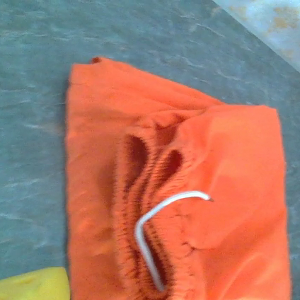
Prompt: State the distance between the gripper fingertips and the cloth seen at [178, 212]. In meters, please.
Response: 0.171 m

